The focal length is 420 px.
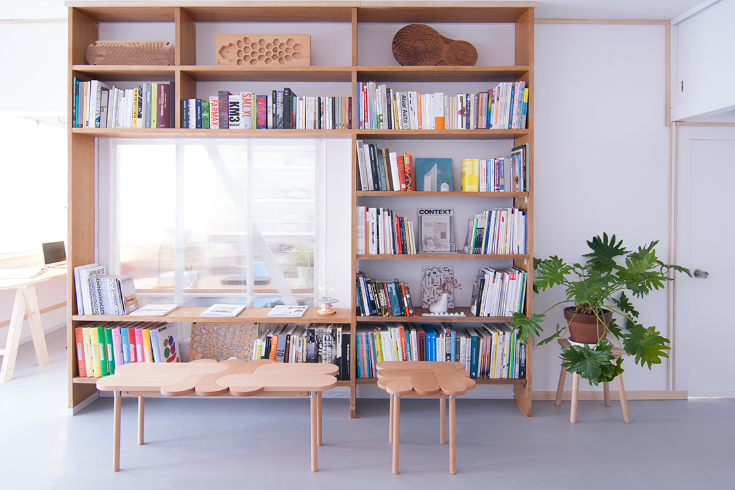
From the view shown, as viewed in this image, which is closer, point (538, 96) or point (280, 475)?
point (280, 475)

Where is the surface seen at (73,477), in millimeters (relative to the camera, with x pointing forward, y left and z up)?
(2102, 1476, -1165)

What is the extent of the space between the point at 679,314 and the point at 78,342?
13.9 ft

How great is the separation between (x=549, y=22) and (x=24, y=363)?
5.14 meters

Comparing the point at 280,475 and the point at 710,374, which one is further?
the point at 710,374

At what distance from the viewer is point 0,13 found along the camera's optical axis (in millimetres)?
2902

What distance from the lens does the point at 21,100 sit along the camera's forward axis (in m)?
3.01

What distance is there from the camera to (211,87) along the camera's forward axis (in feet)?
9.86

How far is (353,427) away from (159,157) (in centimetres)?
234

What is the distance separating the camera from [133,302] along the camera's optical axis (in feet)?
9.62

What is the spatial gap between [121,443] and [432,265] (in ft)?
7.31

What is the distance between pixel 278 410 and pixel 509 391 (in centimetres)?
167

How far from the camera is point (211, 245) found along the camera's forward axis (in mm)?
3102

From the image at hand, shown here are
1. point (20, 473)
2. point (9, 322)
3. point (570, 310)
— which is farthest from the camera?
point (9, 322)

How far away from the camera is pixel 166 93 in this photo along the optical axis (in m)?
2.73

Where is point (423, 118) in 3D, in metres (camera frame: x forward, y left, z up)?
(2.72, -0.37, 0.82)

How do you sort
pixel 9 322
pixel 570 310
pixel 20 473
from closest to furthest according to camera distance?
pixel 20 473 < pixel 570 310 < pixel 9 322

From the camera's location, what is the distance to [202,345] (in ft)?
9.82

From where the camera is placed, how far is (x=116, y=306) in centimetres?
283

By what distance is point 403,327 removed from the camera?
2.85 m

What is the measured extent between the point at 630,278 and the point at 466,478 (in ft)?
5.13

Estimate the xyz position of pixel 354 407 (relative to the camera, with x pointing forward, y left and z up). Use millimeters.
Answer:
(2766, 87, -1074)

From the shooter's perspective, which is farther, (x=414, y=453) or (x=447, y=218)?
(x=447, y=218)
